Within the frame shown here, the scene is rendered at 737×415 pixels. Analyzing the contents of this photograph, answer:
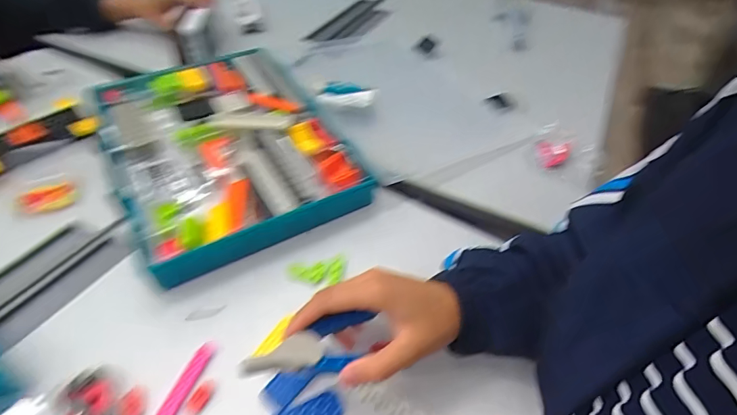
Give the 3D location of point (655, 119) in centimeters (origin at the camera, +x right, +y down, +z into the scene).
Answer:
(119.3, -36.7, 174.3)

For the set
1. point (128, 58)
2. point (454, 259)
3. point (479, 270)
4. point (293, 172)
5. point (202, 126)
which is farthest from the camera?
point (128, 58)

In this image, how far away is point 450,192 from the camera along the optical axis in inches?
21.10

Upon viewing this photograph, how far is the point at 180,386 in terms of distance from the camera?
35.1 centimetres

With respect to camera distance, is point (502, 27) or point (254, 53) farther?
point (502, 27)

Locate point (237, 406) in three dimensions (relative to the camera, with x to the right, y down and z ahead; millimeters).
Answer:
(-107, 162, 342)

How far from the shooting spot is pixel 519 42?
79.3 centimetres

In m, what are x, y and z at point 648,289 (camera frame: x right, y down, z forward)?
(0.136, 0.040, 0.203)

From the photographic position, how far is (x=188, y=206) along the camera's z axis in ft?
1.611

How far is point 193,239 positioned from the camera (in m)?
0.416

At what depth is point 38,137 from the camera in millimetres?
532

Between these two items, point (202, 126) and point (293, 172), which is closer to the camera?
point (293, 172)

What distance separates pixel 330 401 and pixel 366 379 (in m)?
0.062

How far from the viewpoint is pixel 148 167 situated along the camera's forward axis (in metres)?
0.519

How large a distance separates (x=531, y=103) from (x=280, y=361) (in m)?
0.700

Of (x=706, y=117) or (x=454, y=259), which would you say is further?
(x=454, y=259)

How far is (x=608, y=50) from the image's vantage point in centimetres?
88.6

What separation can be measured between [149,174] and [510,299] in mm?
439

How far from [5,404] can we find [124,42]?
2.150ft

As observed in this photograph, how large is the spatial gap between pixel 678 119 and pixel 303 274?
1953 millimetres

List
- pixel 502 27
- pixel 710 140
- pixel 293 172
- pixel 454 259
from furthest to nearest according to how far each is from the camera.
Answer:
pixel 502 27 > pixel 293 172 > pixel 454 259 > pixel 710 140

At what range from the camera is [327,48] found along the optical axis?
0.733m

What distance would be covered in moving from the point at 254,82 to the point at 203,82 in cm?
7.2
